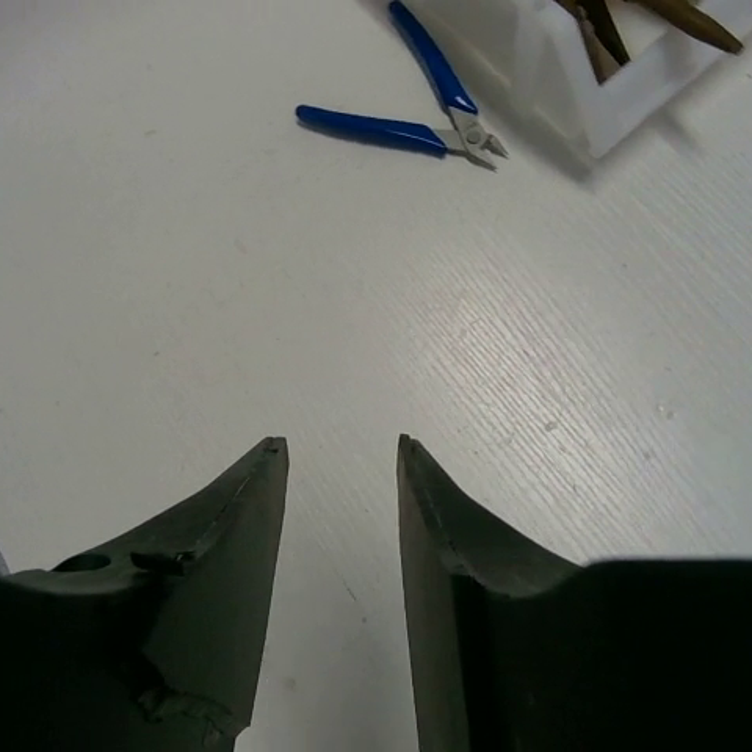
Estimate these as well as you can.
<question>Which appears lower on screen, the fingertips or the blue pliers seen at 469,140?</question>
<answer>The fingertips</answer>
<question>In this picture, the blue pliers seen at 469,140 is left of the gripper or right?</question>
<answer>Right</answer>
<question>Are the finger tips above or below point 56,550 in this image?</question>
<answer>Above</answer>
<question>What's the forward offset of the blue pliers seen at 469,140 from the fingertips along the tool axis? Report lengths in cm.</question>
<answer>Approx. 23.6 cm</answer>
